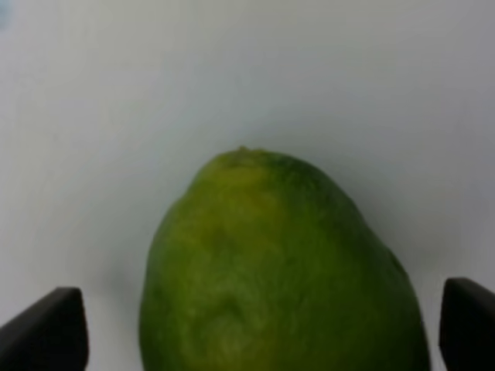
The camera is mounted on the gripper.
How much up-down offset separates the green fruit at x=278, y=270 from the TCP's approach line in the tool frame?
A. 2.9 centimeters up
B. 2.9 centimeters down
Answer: A
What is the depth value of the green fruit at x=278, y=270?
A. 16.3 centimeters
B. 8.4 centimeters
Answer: B
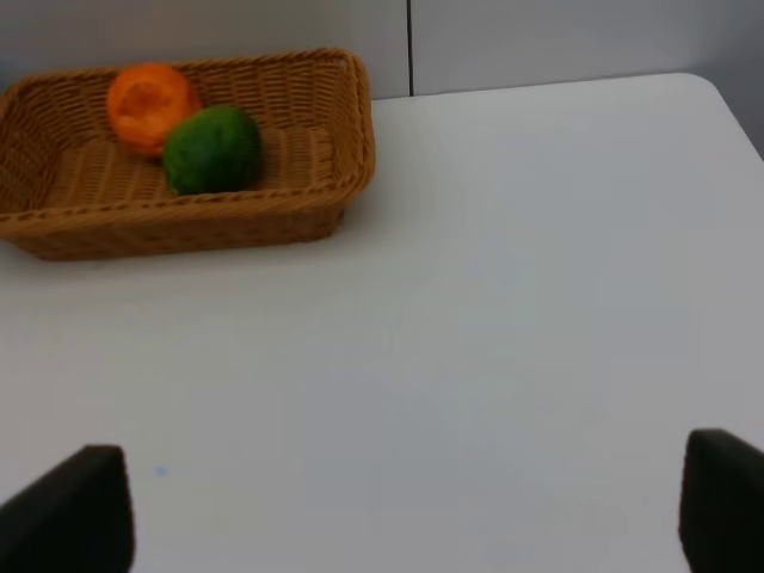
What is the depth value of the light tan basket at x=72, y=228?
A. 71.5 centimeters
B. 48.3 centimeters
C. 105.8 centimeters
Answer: B
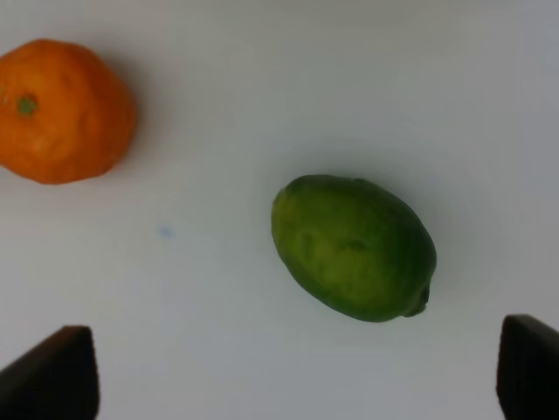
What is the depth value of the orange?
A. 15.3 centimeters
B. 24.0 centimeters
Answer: B
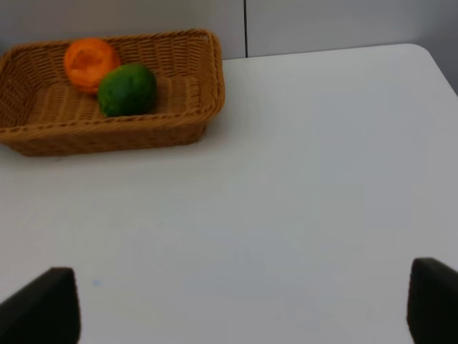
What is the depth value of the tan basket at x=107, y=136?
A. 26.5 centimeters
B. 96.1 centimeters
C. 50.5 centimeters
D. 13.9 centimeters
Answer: C
